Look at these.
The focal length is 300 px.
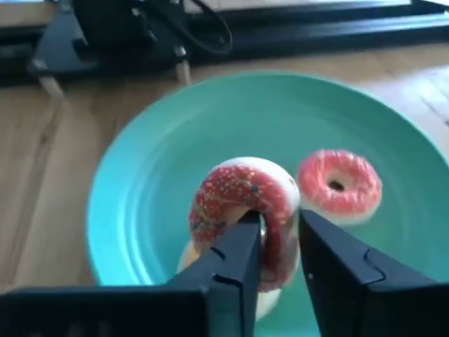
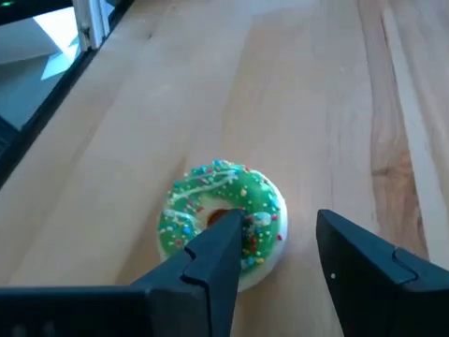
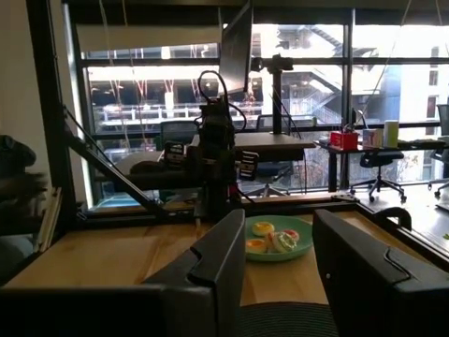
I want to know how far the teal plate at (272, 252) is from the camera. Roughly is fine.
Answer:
55 cm
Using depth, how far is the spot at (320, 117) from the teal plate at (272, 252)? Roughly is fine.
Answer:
307 cm
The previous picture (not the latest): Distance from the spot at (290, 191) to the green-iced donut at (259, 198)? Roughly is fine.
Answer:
2 cm
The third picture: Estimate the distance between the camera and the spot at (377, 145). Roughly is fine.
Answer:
230 cm
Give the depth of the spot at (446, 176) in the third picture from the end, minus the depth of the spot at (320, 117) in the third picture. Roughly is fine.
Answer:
-321 cm
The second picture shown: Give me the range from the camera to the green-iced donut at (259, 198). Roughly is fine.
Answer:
11 cm
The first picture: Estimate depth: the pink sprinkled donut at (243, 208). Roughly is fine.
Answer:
11 cm
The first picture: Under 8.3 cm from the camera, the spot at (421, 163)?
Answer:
No
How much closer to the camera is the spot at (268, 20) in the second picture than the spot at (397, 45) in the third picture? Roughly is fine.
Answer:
301 cm
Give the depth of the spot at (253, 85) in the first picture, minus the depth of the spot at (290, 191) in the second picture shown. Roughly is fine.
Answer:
10 cm
